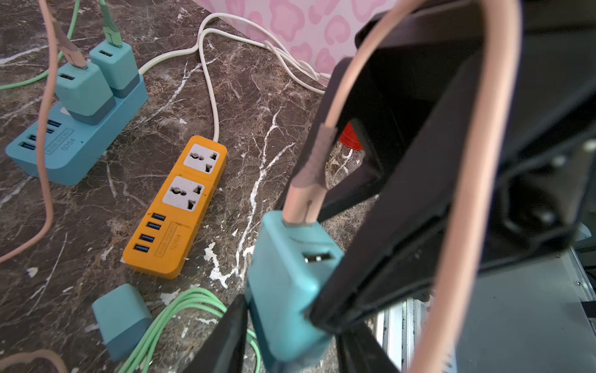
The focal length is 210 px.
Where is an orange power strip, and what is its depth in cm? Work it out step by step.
Location: (174, 209)
Edges: (146, 273), (206, 138)
Size in pixels = sqrt((206 - 146)^2 + (273 - 138)^2) = 148 px
Actual size ≈ 16.0 cm
Distance from the camera = focal length * actual size / size in pixels = 210 * 16.0 / 148 = 22.7 cm
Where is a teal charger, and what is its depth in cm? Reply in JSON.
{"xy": [283, 290], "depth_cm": 6.8}
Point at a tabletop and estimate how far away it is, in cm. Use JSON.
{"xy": [258, 97], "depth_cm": 40.2}
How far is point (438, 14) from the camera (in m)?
0.062
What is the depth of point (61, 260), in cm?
19.7
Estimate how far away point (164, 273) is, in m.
0.198
